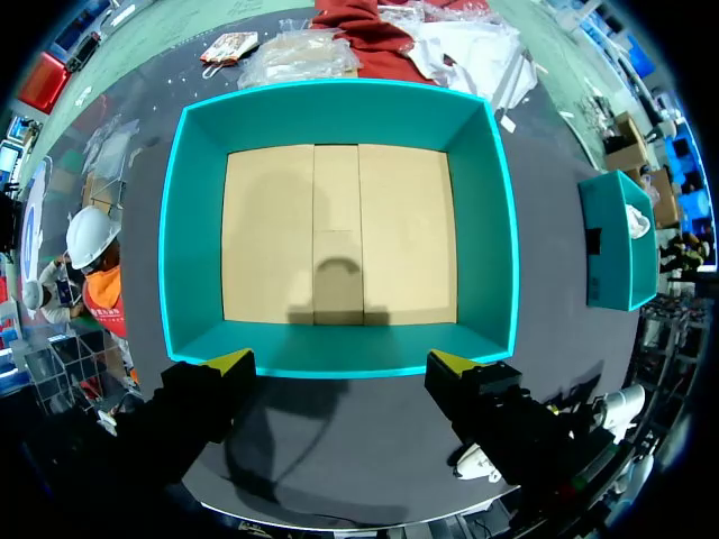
Could you estimate how far the teal shoebox at pixel <337, 118> is from the camera?
(1) 42.6 cm (2) 25.9 cm (3) 70.3 cm (4) 115.9 cm
Answer:
2
Report the depth value at pixel <316, 120>.
(1) 15.1 cm (2) 26.1 cm
Answer:
2
What depth would a depth sensor at the camera report for pixel <421, 173>?
(1) 7.9 cm (2) 16.1 cm (3) 32.9 cm
Answer:
3
What's the depth of pixel <513, 323> in this frame?
(1) 12.1 cm (2) 7.3 cm (3) 20.1 cm
Answer:
3
Along the viewing direction, how far away is pixel <467, 188>?
(1) 28.2 cm (2) 17.3 cm
Answer:
1
Give me the range from the camera to pixel <200, 161>.
(1) 24.3 cm (2) 4.3 cm (3) 13.6 cm (4) 7.6 cm
Answer:
1
In this picture, how far from the camera is pixel <526, 157>?
(1) 34.0 cm (2) 108.1 cm (3) 60.7 cm (4) 19.1 cm
Answer:
1
Pixel <544, 353> — depth?
(1) 14.2 cm (2) 22.2 cm (3) 34.8 cm (4) 9.1 cm
Answer:
3
